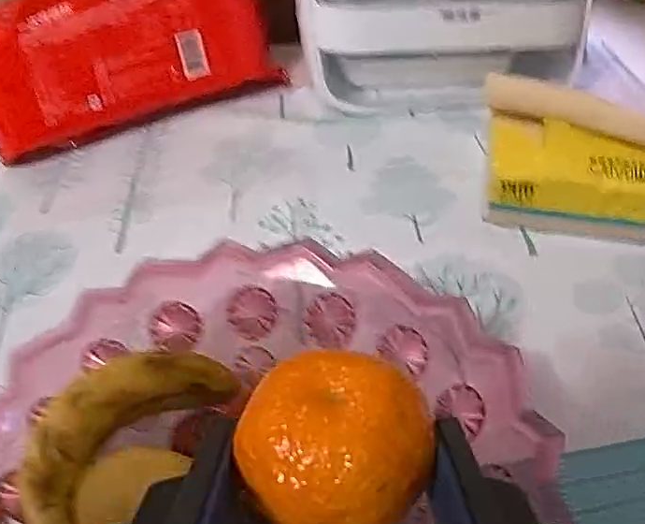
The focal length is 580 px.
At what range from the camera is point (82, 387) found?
25.5 centimetres

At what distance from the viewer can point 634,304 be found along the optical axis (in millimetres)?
336

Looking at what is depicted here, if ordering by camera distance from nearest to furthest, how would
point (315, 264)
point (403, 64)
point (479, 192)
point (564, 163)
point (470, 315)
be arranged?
point (470, 315)
point (315, 264)
point (564, 163)
point (479, 192)
point (403, 64)

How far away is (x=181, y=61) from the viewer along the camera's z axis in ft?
1.632

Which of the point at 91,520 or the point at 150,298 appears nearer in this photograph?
the point at 91,520

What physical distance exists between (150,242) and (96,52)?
0.658ft

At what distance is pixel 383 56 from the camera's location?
46.3cm

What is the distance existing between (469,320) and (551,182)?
5.99 inches

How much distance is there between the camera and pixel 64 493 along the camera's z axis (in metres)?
0.226

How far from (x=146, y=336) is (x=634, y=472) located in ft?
0.904

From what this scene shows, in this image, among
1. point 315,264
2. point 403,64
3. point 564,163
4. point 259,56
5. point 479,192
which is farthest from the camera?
point 259,56

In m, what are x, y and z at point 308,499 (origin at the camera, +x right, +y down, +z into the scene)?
(-0.003, 0.042, 0.096)

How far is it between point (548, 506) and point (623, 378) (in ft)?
0.462

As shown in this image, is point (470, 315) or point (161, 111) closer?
point (470, 315)

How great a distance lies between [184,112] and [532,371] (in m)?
0.404

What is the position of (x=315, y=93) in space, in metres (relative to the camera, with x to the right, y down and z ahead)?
(-0.007, -0.165, 0.542)

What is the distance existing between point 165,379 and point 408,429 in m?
0.192

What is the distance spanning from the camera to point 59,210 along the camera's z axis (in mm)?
457

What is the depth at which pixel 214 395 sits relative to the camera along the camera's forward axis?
0.280m

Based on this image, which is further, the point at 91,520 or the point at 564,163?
the point at 564,163

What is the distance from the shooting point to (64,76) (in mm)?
470

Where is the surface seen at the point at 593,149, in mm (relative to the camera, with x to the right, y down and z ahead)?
(187, -80, 360)

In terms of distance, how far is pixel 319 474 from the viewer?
9.7cm
